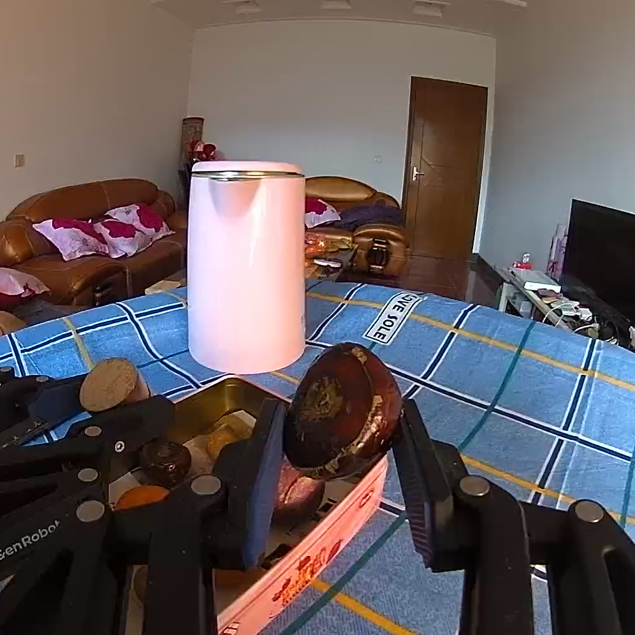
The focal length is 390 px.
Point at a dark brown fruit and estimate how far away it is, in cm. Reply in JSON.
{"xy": [342, 412], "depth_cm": 10.4}
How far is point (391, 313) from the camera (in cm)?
47.3
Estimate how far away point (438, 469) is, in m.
0.079
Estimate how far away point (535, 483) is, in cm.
25.7
